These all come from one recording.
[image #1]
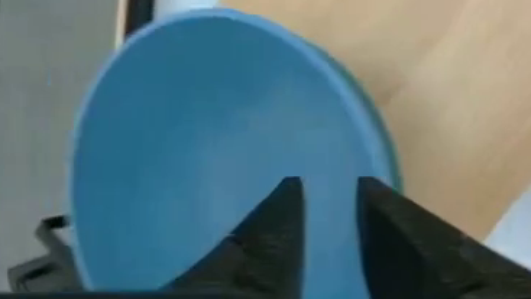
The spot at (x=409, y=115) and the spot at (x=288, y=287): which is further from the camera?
spot at (x=409, y=115)
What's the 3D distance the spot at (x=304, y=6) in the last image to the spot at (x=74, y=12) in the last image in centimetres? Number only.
141.0
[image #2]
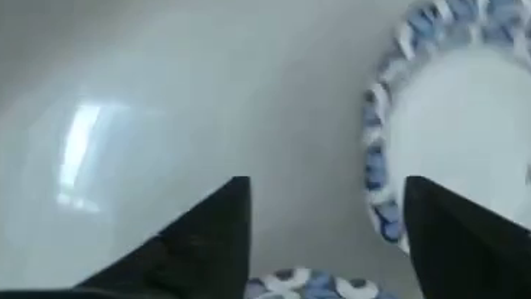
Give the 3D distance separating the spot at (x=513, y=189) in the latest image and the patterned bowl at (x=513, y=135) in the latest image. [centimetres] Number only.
3.4
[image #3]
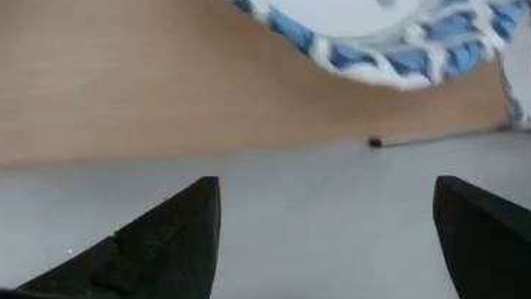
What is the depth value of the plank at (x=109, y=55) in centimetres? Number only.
20.1
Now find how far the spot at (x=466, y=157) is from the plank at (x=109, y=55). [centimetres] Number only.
34.5
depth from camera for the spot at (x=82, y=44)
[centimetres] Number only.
19.8
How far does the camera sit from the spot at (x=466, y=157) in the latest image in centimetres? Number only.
42.9
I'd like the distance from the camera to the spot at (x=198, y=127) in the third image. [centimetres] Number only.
21.0
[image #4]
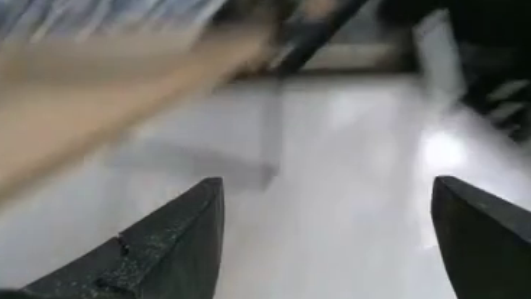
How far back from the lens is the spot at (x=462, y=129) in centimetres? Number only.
59.7
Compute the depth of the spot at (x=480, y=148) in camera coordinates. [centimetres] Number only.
54.2
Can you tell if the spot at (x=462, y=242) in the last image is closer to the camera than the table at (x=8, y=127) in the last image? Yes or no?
yes
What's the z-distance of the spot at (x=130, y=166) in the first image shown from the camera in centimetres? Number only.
26.2
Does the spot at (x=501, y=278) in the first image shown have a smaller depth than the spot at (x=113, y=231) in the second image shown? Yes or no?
yes
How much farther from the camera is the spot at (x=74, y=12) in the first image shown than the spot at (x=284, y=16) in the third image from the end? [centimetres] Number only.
120.4
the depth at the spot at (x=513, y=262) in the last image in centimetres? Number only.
7.4
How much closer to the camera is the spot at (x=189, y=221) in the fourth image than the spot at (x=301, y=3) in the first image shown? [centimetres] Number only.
18.4
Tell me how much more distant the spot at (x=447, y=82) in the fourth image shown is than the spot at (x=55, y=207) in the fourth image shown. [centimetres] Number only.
29.4
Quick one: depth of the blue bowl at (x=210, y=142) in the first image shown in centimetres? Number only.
26.5
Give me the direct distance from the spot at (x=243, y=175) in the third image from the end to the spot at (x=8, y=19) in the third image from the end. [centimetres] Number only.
15.2
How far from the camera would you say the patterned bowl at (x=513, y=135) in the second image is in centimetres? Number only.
28.6
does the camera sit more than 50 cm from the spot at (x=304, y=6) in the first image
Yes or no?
no
